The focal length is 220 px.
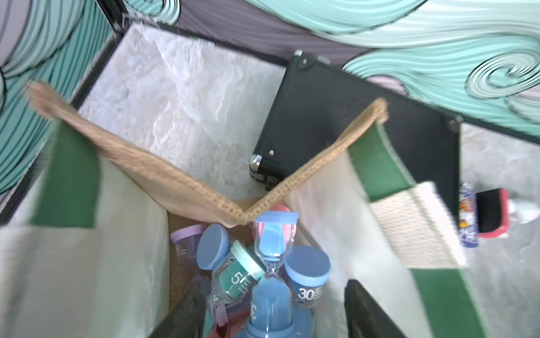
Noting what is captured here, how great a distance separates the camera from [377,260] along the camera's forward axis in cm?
14.6

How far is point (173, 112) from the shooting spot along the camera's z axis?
1.178ft

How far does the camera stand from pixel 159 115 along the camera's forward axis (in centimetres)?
35.4

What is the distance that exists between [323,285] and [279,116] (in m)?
0.206

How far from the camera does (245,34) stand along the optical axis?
0.417 metres

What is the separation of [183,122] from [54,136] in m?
0.282

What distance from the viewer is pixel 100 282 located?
105mm

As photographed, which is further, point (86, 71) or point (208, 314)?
point (86, 71)

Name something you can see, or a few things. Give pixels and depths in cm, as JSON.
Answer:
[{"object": "blue hourglass", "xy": [271, 300], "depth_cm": 18.4}]

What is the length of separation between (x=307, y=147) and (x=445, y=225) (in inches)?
8.16

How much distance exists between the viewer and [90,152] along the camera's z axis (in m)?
0.101

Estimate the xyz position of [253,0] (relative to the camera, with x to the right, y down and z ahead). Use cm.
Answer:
(-2.7, -26.4, 36.1)

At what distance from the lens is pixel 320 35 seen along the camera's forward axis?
38.7 cm

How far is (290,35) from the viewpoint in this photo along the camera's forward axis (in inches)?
15.79

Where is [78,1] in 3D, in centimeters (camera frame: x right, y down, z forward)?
(-31.6, -25.9, 36.2)

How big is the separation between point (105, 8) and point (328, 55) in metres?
0.423

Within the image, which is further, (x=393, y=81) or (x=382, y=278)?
(x=393, y=81)

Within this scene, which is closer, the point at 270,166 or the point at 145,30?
the point at 270,166
